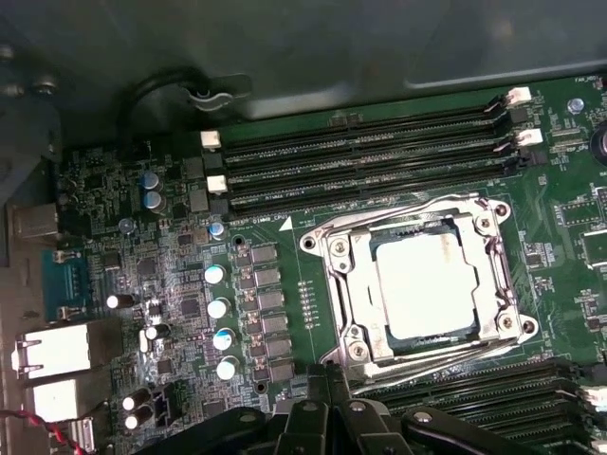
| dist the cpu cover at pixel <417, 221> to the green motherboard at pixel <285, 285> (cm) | 7 |
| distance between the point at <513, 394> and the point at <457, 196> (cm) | 9 |
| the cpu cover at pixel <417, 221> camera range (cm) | 17 |
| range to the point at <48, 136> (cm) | 13 |
